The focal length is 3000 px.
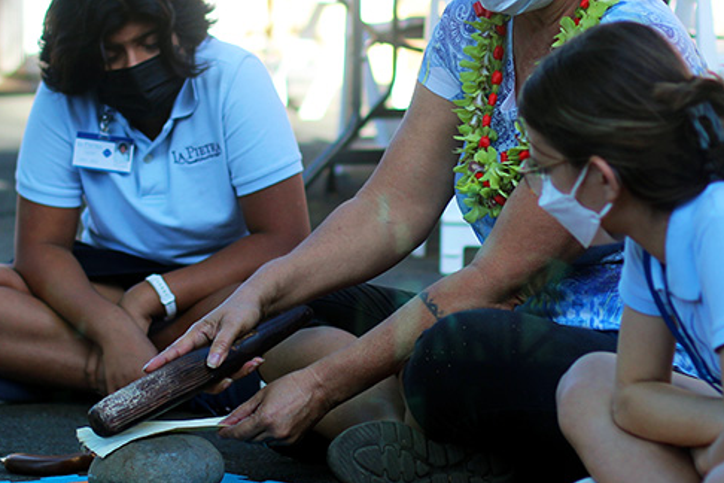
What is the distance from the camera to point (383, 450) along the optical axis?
4.81m

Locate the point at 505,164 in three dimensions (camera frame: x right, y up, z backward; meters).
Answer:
(0.24, 0.13, -5.03)

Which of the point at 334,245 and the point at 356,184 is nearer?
the point at 334,245

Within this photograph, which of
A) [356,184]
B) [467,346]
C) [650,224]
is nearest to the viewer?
[650,224]

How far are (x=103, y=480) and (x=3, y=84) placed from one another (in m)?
14.0

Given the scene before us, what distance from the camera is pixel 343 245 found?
527 centimetres

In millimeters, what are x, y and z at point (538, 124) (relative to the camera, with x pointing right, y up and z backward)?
(219, 145, -3708)

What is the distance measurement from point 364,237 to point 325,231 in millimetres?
69

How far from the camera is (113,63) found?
5.90m

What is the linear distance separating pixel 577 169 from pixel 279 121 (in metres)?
2.52

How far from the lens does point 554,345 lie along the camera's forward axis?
15.3 ft

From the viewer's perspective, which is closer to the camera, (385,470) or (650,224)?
(650,224)

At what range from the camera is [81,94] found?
238 inches

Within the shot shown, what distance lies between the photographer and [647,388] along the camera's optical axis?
12.7ft

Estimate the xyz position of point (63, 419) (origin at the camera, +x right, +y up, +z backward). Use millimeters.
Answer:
(-608, -363, -6139)

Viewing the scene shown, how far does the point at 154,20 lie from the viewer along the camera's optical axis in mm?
5831

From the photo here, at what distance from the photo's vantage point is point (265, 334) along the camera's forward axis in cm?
500

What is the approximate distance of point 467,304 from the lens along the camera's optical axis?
4.87 meters

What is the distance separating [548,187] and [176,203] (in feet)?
8.05

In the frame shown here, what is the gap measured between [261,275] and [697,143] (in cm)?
158

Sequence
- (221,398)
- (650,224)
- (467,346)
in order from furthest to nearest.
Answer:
(221,398) → (467,346) → (650,224)

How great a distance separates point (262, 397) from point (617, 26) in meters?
1.23

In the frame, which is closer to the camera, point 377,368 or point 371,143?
point 377,368
